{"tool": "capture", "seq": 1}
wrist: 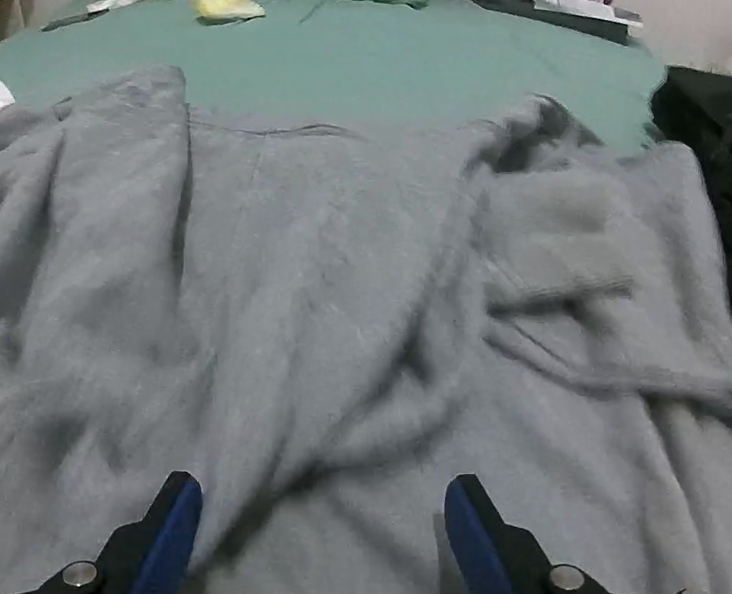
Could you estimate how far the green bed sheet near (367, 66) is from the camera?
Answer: Roughly 43.1 centimetres
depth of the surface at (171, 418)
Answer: Roughly 13.5 centimetres
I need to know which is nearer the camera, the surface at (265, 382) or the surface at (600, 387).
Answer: The surface at (265, 382)
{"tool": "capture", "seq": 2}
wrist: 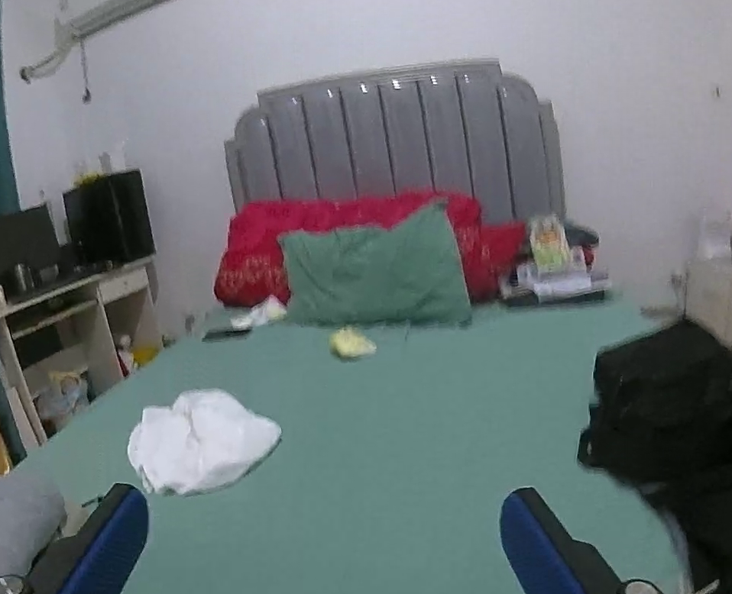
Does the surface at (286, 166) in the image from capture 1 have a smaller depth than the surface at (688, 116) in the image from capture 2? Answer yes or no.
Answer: Yes
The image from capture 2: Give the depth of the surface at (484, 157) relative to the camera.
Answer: Roughly 181.8 centimetres
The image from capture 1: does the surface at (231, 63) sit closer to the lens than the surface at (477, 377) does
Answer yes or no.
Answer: No
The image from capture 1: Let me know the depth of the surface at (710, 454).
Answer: Roughly 13.7 centimetres
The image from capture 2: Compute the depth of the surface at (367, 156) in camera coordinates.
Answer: Roughly 189.8 centimetres
